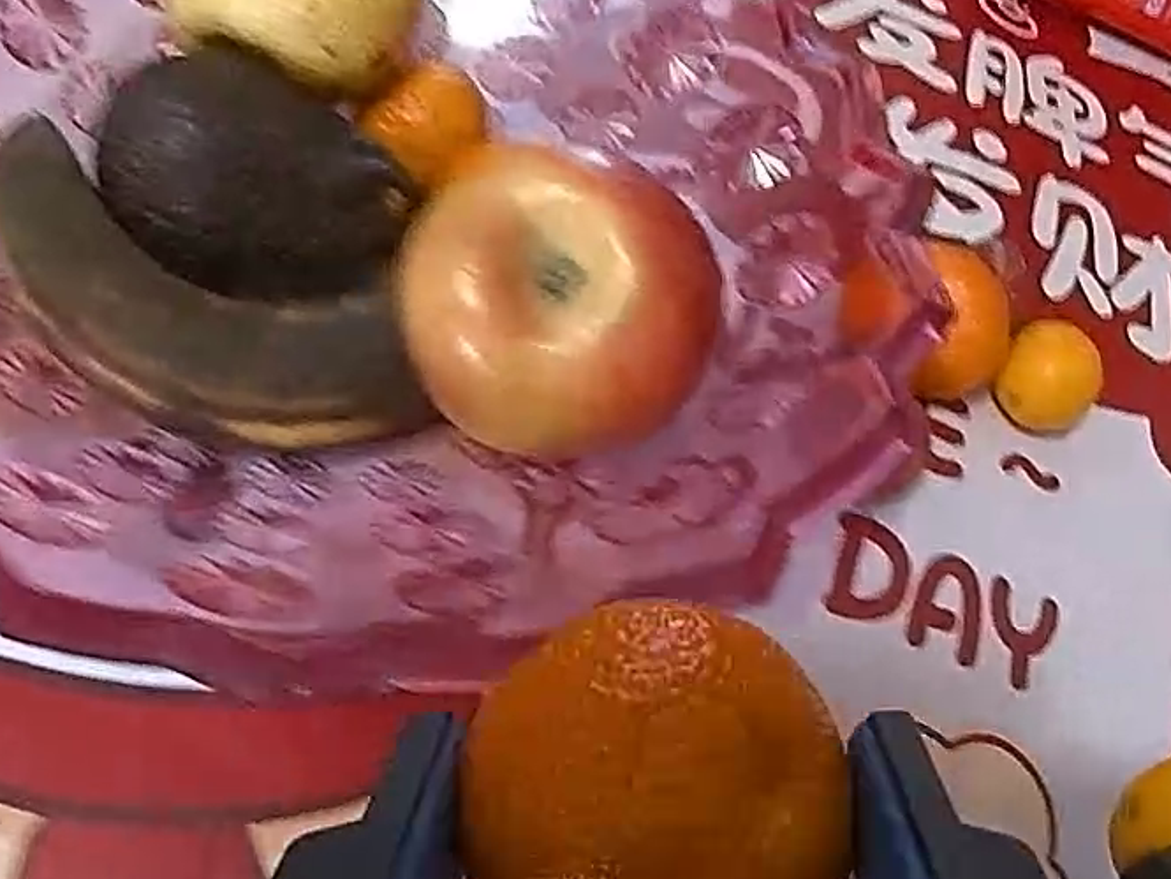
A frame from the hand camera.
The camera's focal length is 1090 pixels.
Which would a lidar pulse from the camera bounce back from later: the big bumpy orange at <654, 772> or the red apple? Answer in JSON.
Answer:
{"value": "the red apple"}
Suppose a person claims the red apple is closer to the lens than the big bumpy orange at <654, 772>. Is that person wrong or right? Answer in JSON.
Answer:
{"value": "wrong"}
